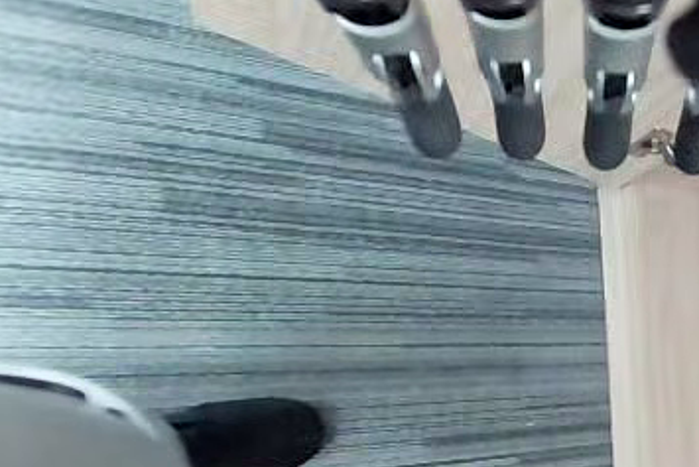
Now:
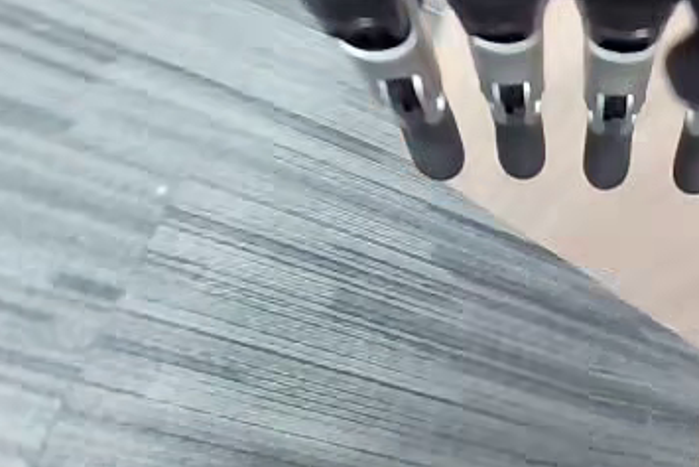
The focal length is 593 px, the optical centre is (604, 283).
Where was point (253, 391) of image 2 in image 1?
[107, 314]
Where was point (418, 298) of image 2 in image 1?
[260, 182]
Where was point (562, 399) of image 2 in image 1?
[450, 251]
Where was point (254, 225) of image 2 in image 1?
[41, 138]
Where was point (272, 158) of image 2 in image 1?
[33, 58]
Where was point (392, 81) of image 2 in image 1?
on the gripper
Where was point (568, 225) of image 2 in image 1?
hidden
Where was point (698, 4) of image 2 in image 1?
on the gripper
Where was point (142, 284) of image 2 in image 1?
out of view
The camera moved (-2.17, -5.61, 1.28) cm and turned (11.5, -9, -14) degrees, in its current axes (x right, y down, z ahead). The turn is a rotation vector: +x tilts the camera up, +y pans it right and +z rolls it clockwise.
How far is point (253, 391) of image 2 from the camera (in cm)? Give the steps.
Same point in image 1: (107, 314)
Lens distortion: small
With the camera's turn undone = (107, 314) rotated by (-11.5, 9, 14) degrees = (236, 325)
Shift in y = 325 − 391 = -66 px
Pixels from centre = 325 − 283 = 42 px
Depth = (focal length × move down − pixels from centre × move ahead) / shift = (593 × (-5.61) − 42 × 1.28) / (-66) = (-3326.73 − 53.76) / (-66) = -3380.49 / (-66) = 51.2 cm
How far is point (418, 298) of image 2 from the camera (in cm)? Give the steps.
Same point in image 1: (260, 182)
Lens distortion: small
With the camera's turn undone = (260, 182) rotated by (-11.5, 9, 14) degrees = (398, 242)
Shift in y = 242 − 298 = -56 px
Pixels from centre = 242 − 283 = -41 px
Depth = (focal length × move down − pixels from centre × move ahead) / shift = (593 × (-5.61) − (-41) × 1.28) / (-56) = (-3326.73 − (-52.48)) / (-56) = -3274.25 / (-56) = 58.5 cm
